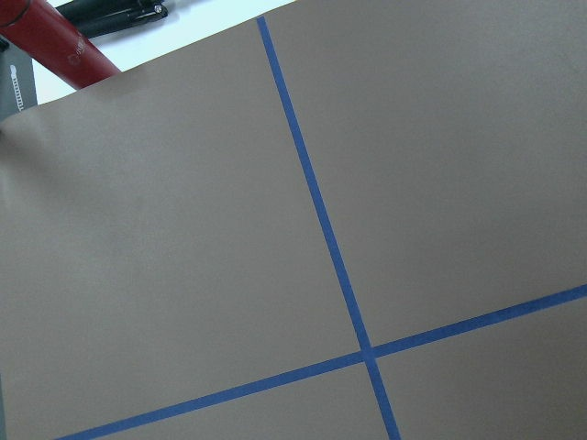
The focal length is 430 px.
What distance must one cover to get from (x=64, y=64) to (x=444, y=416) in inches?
22.41

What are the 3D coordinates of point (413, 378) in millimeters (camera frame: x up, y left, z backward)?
(-143, -109, -391)

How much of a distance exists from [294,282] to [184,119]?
23.2 centimetres

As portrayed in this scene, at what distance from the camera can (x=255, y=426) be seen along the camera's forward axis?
41.0cm

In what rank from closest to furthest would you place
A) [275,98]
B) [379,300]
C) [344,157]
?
1. [379,300]
2. [344,157]
3. [275,98]

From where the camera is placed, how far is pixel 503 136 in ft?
1.378

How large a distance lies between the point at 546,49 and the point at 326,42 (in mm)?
227

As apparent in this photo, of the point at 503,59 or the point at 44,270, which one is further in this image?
the point at 44,270

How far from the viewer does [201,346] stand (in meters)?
0.438

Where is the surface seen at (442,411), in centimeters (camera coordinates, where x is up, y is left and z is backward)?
(-16.8, -13.2, -38.0)

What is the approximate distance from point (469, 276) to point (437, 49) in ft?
0.790

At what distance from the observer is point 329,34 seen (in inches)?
19.04

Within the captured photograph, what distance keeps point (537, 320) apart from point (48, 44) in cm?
58.9

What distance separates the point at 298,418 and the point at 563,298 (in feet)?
0.869

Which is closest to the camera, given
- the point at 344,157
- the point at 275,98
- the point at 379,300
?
the point at 379,300

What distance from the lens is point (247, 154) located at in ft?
1.551

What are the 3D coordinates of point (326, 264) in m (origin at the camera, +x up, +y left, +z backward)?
(-0.042, -0.033, -0.429)

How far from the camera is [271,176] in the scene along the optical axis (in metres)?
0.461

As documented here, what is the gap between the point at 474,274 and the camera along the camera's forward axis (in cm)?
39.9

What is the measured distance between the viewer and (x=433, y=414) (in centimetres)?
38.1

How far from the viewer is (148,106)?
0.513 m
